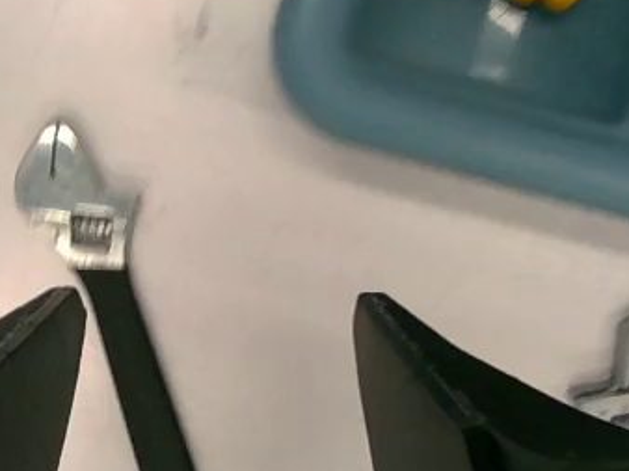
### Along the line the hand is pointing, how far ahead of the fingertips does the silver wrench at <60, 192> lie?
The fingertips would draw level with the silver wrench at <60, 192> after a forward move of 11.4 cm.

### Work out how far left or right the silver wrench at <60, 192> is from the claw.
The lateral offset of the silver wrench at <60, 192> from the gripper fingertips is 7.0 cm left.

